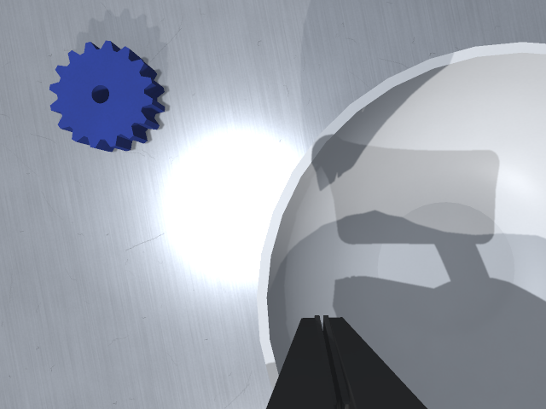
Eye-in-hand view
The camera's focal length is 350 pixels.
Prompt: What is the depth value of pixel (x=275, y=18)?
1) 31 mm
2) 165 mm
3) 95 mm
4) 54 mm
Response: 2) 165 mm

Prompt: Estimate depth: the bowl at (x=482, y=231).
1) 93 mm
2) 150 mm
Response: 2) 150 mm

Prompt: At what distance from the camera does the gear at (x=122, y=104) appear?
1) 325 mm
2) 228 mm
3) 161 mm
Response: 3) 161 mm

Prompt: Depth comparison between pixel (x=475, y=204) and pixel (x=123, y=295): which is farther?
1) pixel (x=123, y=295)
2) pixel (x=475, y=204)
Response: 1) pixel (x=123, y=295)

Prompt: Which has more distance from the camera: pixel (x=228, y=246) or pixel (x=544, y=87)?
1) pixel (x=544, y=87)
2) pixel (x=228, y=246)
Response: 2) pixel (x=228, y=246)

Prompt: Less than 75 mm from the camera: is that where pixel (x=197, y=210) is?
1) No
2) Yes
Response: 1) No

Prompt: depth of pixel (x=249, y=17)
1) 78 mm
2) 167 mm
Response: 2) 167 mm

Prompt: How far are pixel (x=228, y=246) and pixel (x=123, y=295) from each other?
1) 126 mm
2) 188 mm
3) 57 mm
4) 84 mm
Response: 3) 57 mm

